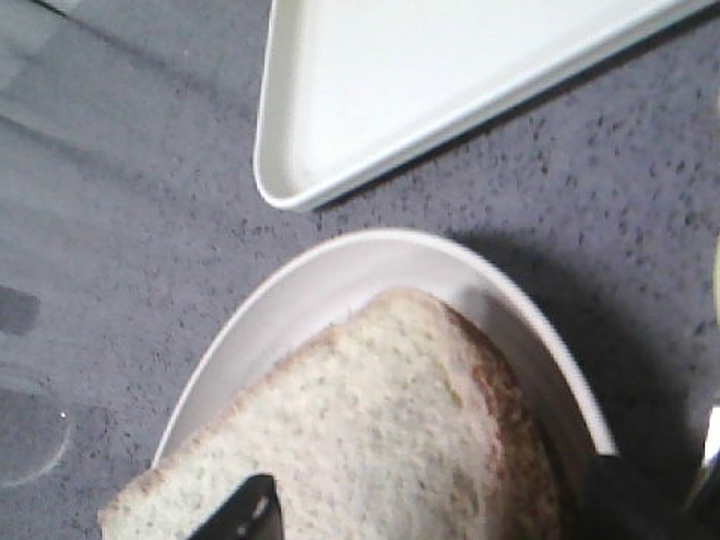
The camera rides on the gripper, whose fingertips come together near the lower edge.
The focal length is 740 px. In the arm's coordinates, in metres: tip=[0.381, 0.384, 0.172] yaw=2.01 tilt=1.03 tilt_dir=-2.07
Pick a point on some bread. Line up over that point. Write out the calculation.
Bread: at (393, 429)
Where the gripper would land: (564, 537)
Error right in the picture ~ -0.030 m
Error up in the picture ~ 0.024 m
Picture right, in the arm's axes = (cos(yaw), sin(yaw)) = (cos(2.01), sin(2.01)) = (-0.425, 0.905)
Picture up, in the arm's axes = (-sin(yaw), cos(yaw)) = (-0.905, -0.425)
Move = error right * picture right + error up * picture up = -0.030 * (-0.425, 0.905) + 0.024 * (-0.905, -0.425) = (-0.009, -0.037) m
Target = tip + move = (0.381, 0.384) + (-0.009, -0.037) = (0.372, 0.347) m
Distance to move = sqrt((-0.009)**2 + (-0.037)**2) = 0.038 m
Lined up before moving (within 0.02 m)? 0.038 >= 0.02, so no
